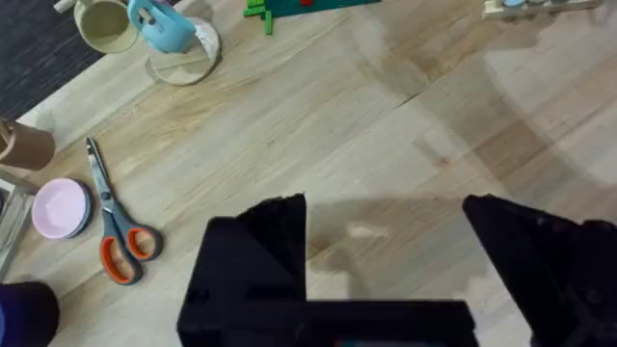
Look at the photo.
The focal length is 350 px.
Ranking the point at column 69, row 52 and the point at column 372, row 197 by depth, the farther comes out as the point at column 69, row 52.
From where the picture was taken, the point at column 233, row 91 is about 466 millimeters away.
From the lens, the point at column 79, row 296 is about 451 millimeters away.
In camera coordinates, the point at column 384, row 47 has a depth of 439 millimeters.
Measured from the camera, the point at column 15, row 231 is 476 millimeters away.
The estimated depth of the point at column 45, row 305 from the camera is 437 millimeters.
